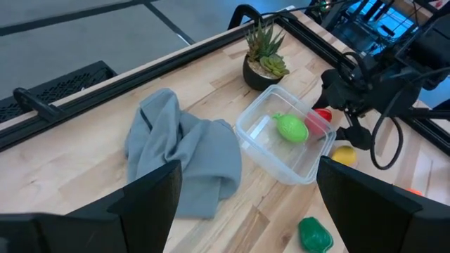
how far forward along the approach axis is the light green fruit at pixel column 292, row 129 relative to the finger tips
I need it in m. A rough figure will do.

approximately 0.34 meters

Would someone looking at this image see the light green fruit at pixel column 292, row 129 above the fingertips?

yes

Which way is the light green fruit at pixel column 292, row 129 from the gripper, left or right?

right

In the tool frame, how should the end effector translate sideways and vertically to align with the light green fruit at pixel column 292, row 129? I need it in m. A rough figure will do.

right: 0.12 meters, down: 0.11 meters

